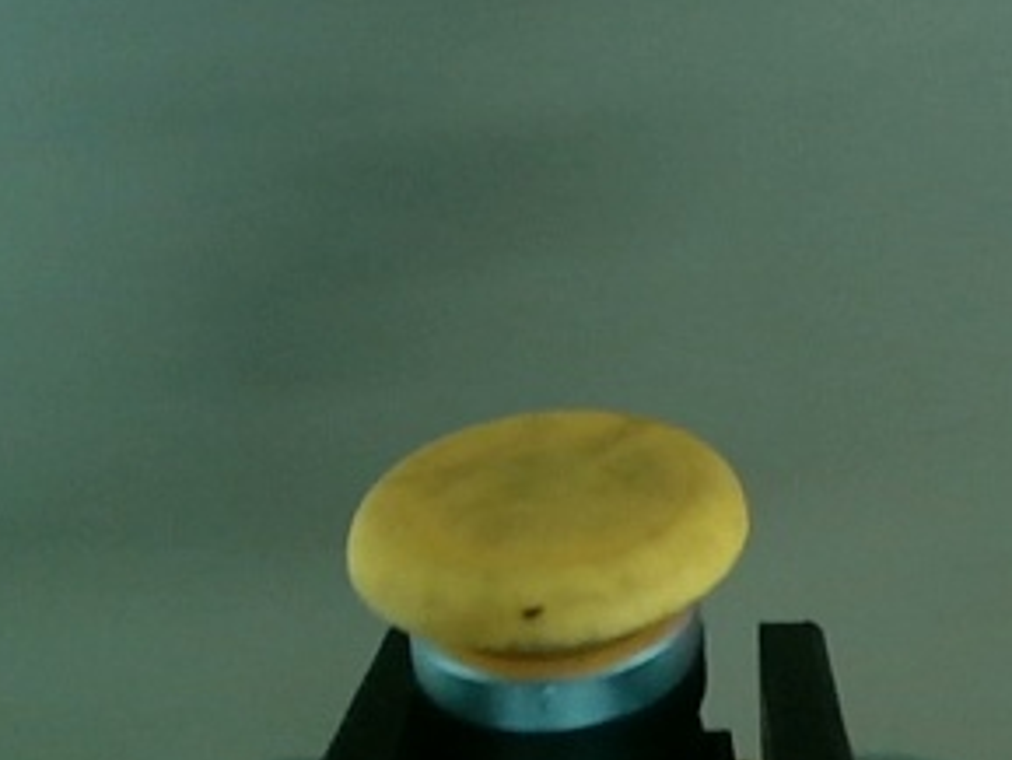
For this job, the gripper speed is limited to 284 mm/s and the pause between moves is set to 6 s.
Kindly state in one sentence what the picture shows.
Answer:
The picture shows a close view of a yellow, dome-like cap on a metallic collar, with dark parts around its base and a plain grey-green background.
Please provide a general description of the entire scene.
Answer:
A yellow, rounded, mushroom-shaped object with a small dark mark sits on a silvery metallic ring in the lower part of the view. Dark parts are visible beneath and beside it. The background is a plain, blurred grey-green surface.
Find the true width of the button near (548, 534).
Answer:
About 38 mm.
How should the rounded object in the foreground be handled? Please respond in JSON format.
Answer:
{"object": "rounded cap on a metallic collar", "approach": "from above, centred on the cap", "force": "gentle and gradual", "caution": "avoid pushing sideways and do not press it unless the task requires it, as it may be a push button"}
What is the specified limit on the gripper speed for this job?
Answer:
284 mm/s
